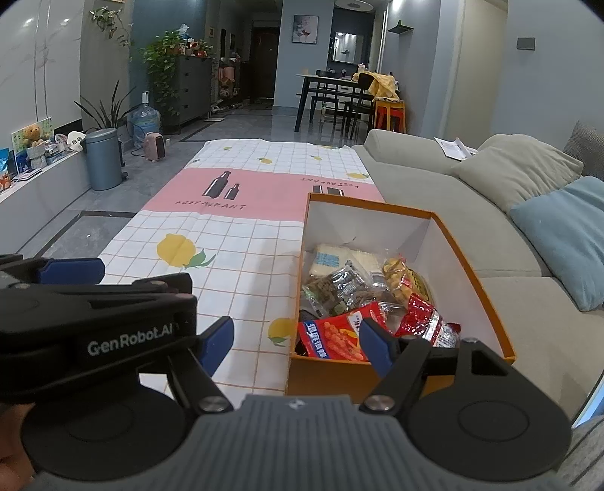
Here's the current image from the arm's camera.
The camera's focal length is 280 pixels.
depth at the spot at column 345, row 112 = 349.6 cm.
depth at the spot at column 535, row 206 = 60.5 cm.
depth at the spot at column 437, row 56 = 184.5 cm.
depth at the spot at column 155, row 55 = 203.3 cm.
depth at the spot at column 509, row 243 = 58.7 cm.
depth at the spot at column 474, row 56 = 175.3 cm.
